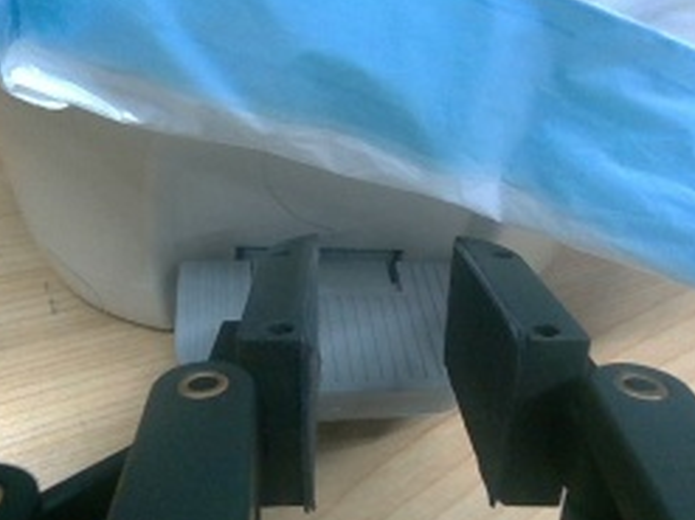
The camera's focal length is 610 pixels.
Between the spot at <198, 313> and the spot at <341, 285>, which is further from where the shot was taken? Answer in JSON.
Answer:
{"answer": "spot at <341, 285>"}
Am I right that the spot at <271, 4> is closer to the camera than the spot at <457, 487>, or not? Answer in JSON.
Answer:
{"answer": true}
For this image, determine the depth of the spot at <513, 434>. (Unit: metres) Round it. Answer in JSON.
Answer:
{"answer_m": 0.08}
